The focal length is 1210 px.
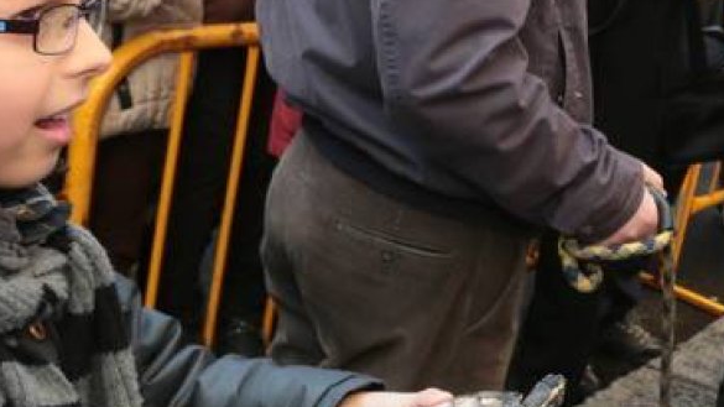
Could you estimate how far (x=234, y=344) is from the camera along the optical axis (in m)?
4.17

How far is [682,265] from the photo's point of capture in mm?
5952

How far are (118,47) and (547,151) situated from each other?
4.81 feet

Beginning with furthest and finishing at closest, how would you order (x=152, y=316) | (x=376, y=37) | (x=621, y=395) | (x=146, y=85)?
(x=621, y=395)
(x=146, y=85)
(x=376, y=37)
(x=152, y=316)

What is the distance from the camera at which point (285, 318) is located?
2757 mm

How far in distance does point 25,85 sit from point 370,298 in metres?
1.27

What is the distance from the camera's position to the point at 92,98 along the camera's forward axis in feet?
9.42

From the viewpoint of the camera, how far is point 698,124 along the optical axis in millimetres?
3670

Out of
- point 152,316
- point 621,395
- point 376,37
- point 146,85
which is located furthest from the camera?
point 621,395

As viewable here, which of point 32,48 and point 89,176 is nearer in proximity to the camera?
point 32,48

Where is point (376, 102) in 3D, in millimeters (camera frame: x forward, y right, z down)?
(2376, 28, -197)

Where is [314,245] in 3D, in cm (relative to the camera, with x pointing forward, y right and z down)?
(250, -10, 9)

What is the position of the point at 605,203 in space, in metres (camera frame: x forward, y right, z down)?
(2.37, 0.47, 0.00)

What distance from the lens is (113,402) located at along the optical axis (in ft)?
4.99

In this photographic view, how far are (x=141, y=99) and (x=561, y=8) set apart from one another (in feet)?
4.71

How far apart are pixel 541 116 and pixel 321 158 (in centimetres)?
50

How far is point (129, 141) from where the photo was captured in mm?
3565

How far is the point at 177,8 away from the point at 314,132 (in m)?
1.24

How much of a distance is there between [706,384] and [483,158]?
2650 millimetres

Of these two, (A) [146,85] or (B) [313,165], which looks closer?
(B) [313,165]

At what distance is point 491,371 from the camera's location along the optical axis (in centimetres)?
280

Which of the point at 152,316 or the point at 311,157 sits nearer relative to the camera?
the point at 152,316

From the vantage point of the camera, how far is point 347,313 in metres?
2.49
